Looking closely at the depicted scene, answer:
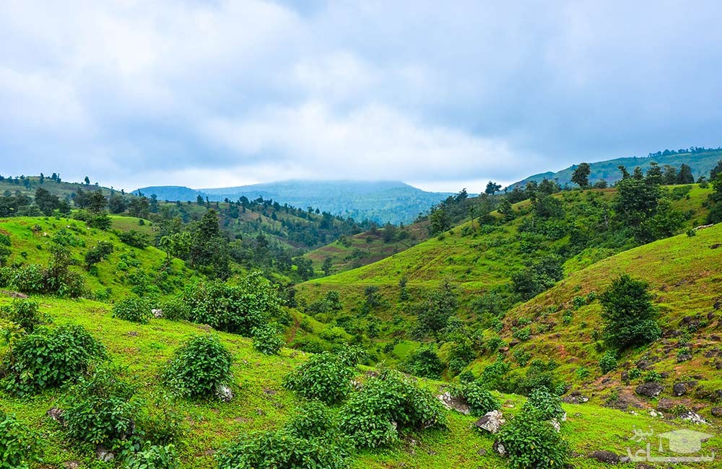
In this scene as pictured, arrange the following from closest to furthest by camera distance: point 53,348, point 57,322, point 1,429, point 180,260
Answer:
point 1,429 < point 53,348 < point 57,322 < point 180,260

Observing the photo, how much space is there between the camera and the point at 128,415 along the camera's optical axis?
870cm

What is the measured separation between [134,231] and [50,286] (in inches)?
2064

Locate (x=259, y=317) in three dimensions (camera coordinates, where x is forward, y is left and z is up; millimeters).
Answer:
(22562, 6081, -4955)

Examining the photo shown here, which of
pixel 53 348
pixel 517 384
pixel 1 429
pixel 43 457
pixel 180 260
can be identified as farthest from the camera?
pixel 180 260

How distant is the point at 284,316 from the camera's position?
53875 millimetres

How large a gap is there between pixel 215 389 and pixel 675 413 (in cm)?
1954

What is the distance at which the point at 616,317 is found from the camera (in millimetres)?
28594

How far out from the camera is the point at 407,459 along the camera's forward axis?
1086 centimetres

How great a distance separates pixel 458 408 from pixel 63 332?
13906 mm

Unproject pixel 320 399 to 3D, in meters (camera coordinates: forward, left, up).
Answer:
(13.38, 1.42, -5.86)

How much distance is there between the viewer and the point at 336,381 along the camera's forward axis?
13711mm

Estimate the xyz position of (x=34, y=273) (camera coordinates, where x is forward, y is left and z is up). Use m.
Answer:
(20.62, 17.90, -2.16)

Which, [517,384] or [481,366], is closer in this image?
[517,384]

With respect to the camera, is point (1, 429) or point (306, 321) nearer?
point (1, 429)

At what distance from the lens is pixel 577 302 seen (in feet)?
135

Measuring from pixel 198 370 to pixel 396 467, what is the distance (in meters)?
6.71

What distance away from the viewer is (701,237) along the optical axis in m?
44.2

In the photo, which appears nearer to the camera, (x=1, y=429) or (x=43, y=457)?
(x=1, y=429)

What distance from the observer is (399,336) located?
7450cm

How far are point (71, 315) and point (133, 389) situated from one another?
10.7 m

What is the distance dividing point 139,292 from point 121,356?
4337cm

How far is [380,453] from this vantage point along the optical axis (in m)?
10.7
